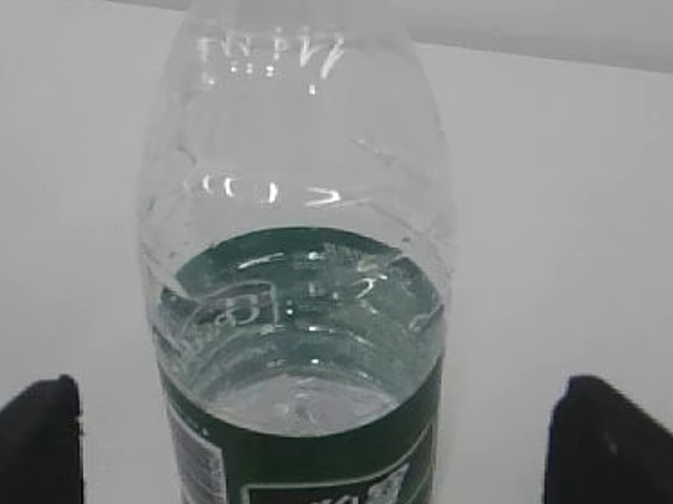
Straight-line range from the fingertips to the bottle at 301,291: 32 mm.
